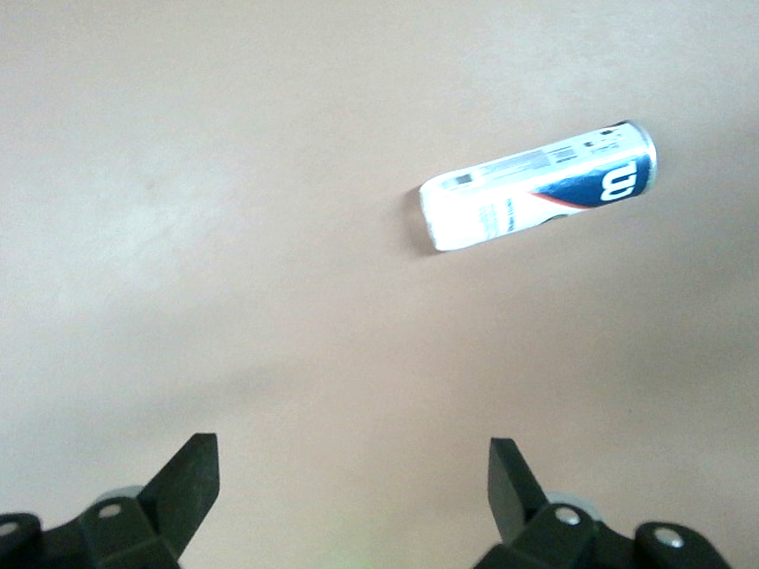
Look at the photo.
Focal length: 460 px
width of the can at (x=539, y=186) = 69 mm.
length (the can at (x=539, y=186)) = 219 mm.
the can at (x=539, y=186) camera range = 422 mm.
